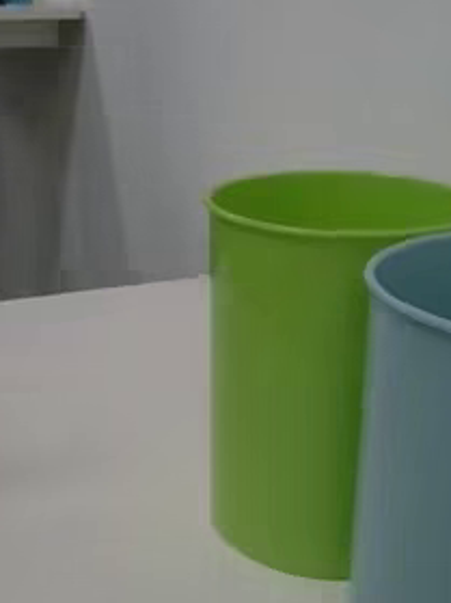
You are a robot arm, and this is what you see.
Of point 344,554 and point 52,368, the one in front from the camera's view is point 344,554.
Of the green bin located at 318,366 and point 298,27, the one in front from the camera's view is the green bin located at 318,366.
Of point 434,143 and point 52,202, the one in front from the camera's view is point 434,143.
Of point 201,78 and point 50,46, the one in front from the camera's view is point 201,78.
A straight line from the green bin located at 318,366 to point 298,27 would be 499 millimeters long.
